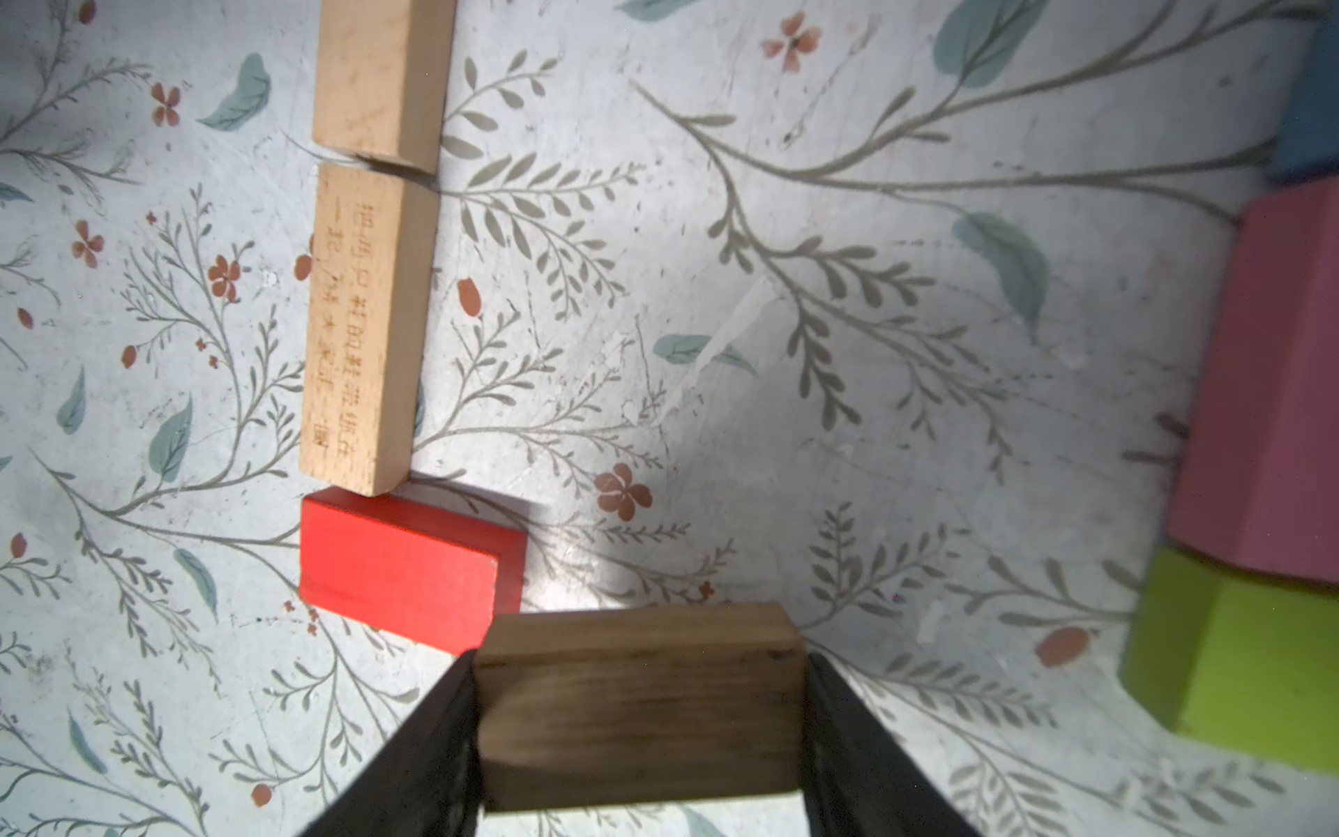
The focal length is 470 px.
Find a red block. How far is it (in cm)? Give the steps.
Pixel: (405, 562)
Endpoints: (300, 540), (521, 602)
Apparent span = √((521 − 300)² + (602 − 540)²) = 230 px
Physical span ≈ 6.2 cm
Depth = focal length × physical span / apparent span = 470 × 6.2 / 230 = 12.7 cm
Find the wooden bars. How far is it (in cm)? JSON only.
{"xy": [363, 326], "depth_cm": 11.7}
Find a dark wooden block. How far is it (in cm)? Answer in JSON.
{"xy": [642, 724], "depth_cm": 7.7}
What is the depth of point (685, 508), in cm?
11.8
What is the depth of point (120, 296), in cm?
15.3
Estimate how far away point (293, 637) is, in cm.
15.4
